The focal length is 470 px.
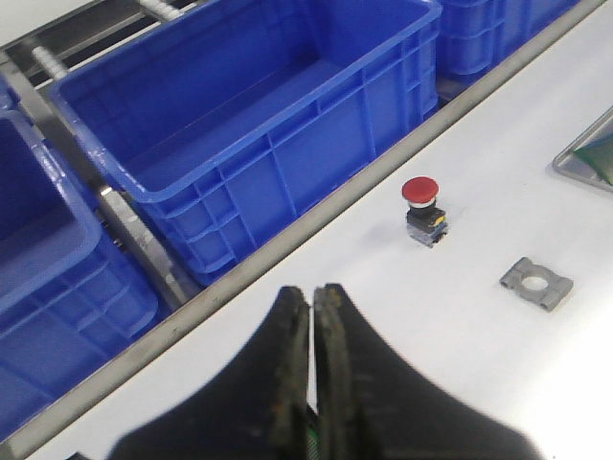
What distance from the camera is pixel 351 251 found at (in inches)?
22.34

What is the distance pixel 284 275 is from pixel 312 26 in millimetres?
462

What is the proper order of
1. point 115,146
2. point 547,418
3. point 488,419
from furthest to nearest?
point 115,146 > point 547,418 > point 488,419

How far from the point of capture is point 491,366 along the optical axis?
1.375 ft

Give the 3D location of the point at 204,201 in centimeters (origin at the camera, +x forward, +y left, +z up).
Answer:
(47.7, 10.4, 0.7)

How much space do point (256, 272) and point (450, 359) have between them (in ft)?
0.816

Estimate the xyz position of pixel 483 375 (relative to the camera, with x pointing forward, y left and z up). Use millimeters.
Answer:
(417, -155, -146)

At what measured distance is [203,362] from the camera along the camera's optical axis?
1.691 feet

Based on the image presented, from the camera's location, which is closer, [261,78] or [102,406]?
[102,406]

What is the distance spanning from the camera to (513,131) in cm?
63.8

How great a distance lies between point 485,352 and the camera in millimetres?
431

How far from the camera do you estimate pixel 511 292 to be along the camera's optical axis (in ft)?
1.526

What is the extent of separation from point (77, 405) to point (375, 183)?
44.0cm

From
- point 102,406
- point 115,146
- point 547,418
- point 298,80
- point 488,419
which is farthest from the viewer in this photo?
point 298,80

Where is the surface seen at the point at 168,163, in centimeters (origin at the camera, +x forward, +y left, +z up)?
(72.3, 21.4, 7.0)

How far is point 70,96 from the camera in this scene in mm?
642

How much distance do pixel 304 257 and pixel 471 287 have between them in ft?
0.660

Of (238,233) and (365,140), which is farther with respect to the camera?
(365,140)

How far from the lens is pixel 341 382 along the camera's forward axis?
0.081 metres

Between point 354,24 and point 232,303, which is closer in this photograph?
point 232,303

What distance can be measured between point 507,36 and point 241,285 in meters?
0.527

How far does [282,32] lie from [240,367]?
795mm

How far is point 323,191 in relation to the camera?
605 mm
